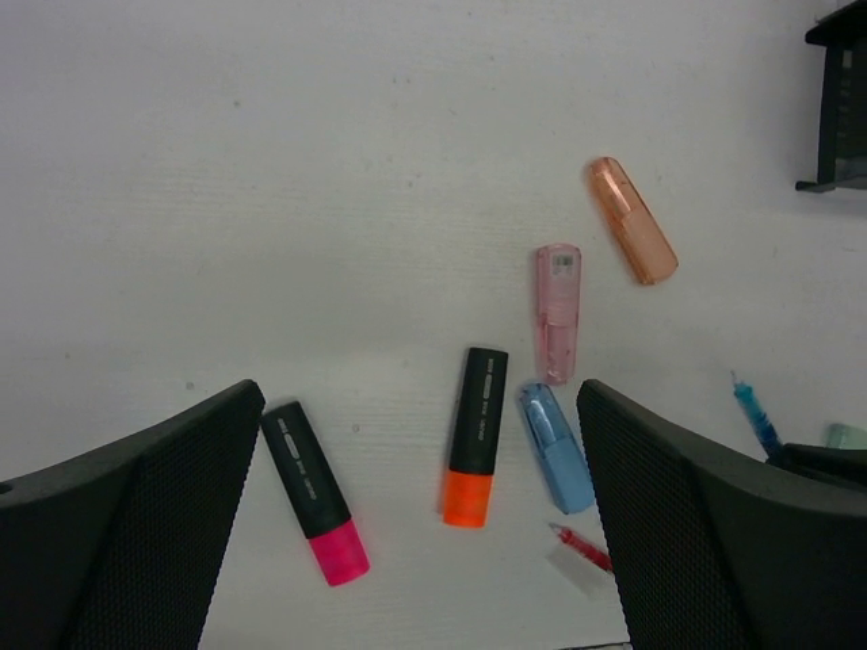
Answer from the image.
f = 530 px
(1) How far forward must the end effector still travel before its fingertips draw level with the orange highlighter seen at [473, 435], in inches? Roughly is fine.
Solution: 3 in.
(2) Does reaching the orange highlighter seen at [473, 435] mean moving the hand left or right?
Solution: Right.
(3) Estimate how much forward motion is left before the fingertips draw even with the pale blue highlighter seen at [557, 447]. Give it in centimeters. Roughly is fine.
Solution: 8 cm.
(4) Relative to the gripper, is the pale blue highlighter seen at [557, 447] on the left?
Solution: No.
